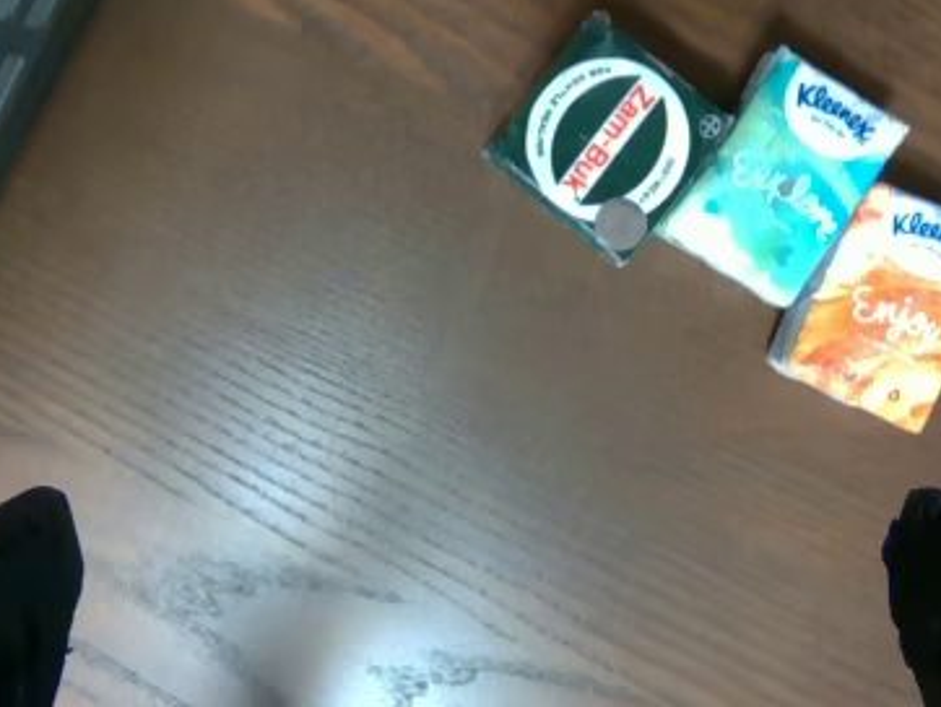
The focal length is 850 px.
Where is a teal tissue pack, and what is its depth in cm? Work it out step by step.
Location: (760, 217)
Opposite edges: (725, 273), (843, 83)
Size in pixels = √((843 − 725)² + (273 − 83)²) = 224 px
Actual size ≈ 7.4 cm
Depth = focal length × actual size ÷ size in pixels = 850 × 7.4 ÷ 224 = 28.1 cm
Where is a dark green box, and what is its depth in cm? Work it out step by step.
Location: (609, 139)
Opposite edges: (540, 80), (679, 194)
Size in pixels = √((679 − 540)² + (194 − 80)²) = 180 px
Actual size ≈ 6.0 cm
Depth = focal length × actual size ÷ size in pixels = 850 × 6.0 ÷ 180 = 28.3 cm
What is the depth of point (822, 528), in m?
0.32
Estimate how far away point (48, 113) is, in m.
0.31
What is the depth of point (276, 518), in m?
0.32
